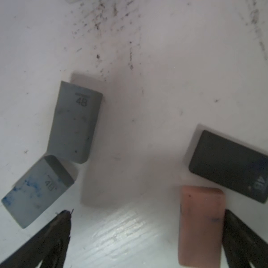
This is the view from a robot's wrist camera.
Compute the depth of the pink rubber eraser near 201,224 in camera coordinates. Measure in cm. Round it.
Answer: 9 centimeters
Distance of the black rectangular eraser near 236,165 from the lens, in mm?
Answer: 81 millimeters
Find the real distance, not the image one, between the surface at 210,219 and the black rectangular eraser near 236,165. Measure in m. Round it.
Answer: 0.03 meters
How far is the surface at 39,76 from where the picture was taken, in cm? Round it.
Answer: 11 centimeters
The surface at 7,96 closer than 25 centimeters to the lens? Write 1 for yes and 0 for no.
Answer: 1
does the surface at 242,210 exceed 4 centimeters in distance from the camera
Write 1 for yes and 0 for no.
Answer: 1
